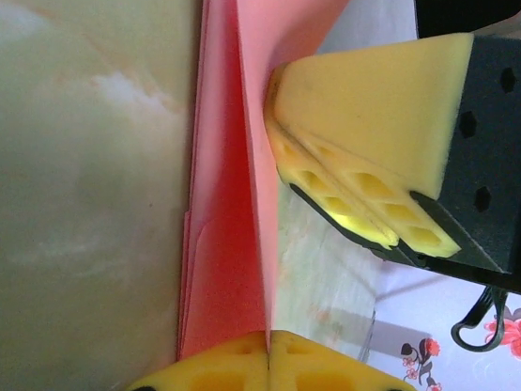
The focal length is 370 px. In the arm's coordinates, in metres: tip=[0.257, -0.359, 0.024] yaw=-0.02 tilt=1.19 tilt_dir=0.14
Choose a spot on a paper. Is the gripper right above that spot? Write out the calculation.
Paper: at (259, 27)
Spot straight below the gripper: (243, 319)
Gap right in the image ≈ 0.008 m
Gap up in the image ≈ 0.070 m
Image right, in the arm's axes = (cos(yaw), sin(yaw)) = (cos(-0.02), sin(-0.02)) = (1.000, -0.020)
Image up, in the arm's axes = (-sin(yaw), cos(yaw)) = (0.020, 1.000)
Move = gap right × image right + gap up × image up = 0.008 × (1.000, -0.020) + 0.070 × (0.020, 1.000) = (0.009, 0.070) m
Target = tip + move = (0.257, -0.359) + (0.009, 0.070) = (0.266, -0.289) m
Distance to move = √(0.009² + 0.070²) = 0.071 m
Lined up (within 0.02 m)? 0.071 ≥ 0.02, so no
